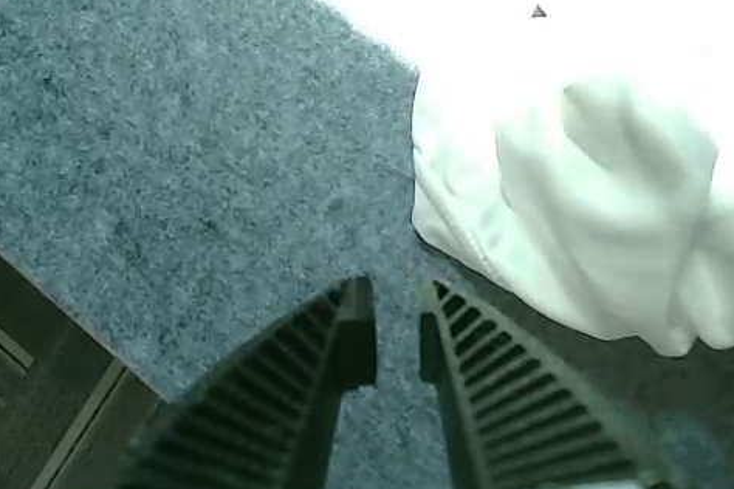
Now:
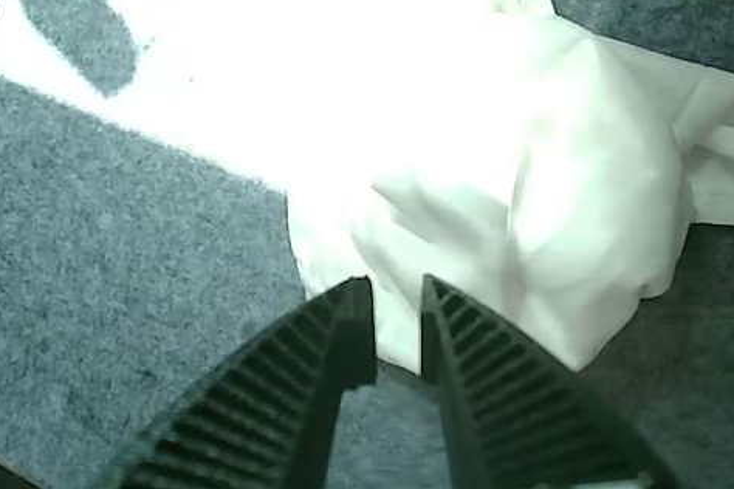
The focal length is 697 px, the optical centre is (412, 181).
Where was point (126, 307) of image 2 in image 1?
[201, 148]
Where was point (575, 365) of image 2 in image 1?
[727, 342]
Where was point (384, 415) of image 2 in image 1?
hidden
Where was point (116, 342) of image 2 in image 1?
[182, 183]
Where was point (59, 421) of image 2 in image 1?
[101, 250]
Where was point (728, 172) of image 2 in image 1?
out of view
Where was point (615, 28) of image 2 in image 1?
out of view
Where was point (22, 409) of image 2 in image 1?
[62, 227]
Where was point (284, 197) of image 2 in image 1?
[412, 73]
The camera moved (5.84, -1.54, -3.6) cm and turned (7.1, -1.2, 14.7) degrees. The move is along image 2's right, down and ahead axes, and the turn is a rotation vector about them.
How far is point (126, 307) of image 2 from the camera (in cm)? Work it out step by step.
Match in image 1: (201, 148)
Lens distortion: small
Corrected for the turn = (201, 148) rotated by (-7.1, 1.2, -14.7) degrees = (225, 286)
Shift in x = 225 - 126 = 99 px
Pixels from centre = 225 - 412 = -187 px
Depth = (focal length * move right - pixels from centre * move ahead) / shift = (697 * 5.84 - (-187) * (-3.6)) / 99 = (4070.48 - 673.2) / 99 = 3397.28 / 99 = 34.3 cm
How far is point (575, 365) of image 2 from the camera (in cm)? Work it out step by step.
Match in image 1: (727, 342)
Lens distortion: small
Corrected for the turn = (727, 342) rotated by (-7.1, 1.2, -14.7) degrees = (798, 345)
Shift in x = 798 - 575 = 223 px
Pixels from centre = 798 - 412 = 386 px
Depth = (focal length * move right - pixels from centre * move ahead) / shift = (697 * 5.84 - 386 * (-3.6)) / 223 = (4070.48 - (-1389.6)) / 223 = 5460.08 / 223 = 24.5 cm
